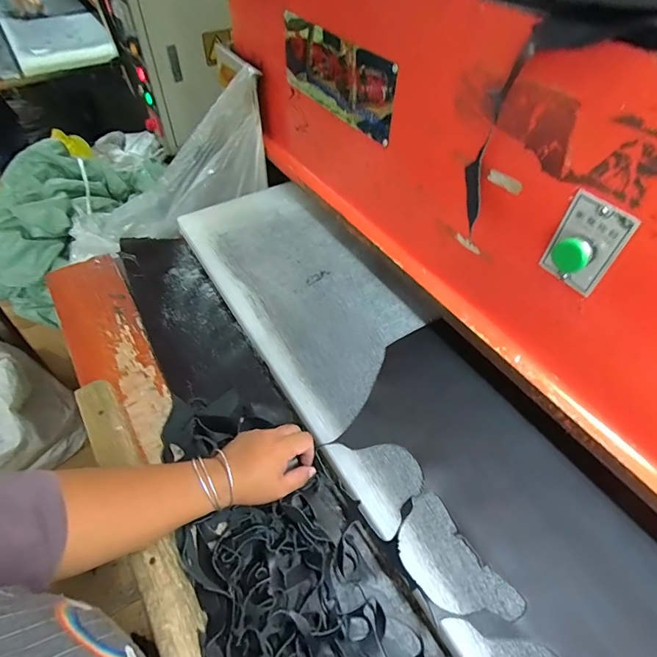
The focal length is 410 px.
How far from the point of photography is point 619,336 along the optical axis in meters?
0.413

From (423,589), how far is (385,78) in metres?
0.588

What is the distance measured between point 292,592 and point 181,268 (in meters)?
0.546

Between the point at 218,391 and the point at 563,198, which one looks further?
the point at 218,391

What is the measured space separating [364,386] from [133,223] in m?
0.650

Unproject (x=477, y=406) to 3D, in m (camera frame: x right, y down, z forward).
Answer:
(0.199, 0.105, 0.554)

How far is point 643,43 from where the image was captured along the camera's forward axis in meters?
0.298

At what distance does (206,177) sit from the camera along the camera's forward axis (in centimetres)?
80.4

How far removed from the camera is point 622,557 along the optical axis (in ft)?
1.440

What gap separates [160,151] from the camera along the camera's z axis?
1360mm

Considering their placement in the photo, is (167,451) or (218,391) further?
(218,391)

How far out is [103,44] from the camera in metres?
1.171

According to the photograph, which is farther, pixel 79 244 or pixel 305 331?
pixel 79 244

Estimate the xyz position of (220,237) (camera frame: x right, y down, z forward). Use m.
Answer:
(-0.194, -0.165, 0.744)

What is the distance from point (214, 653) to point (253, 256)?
1.800ft

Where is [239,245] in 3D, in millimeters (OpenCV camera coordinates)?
(-160, -148, 740)

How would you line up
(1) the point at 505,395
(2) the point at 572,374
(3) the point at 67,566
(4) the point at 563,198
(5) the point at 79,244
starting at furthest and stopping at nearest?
(5) the point at 79,244, (1) the point at 505,395, (2) the point at 572,374, (4) the point at 563,198, (3) the point at 67,566

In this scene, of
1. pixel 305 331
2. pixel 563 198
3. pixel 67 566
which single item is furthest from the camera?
pixel 305 331

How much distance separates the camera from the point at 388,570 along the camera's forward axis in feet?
1.517

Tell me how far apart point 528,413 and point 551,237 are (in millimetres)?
229

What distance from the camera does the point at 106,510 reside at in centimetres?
37.7

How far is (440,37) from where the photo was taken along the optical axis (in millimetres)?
449

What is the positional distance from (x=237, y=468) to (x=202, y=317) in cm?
30.7
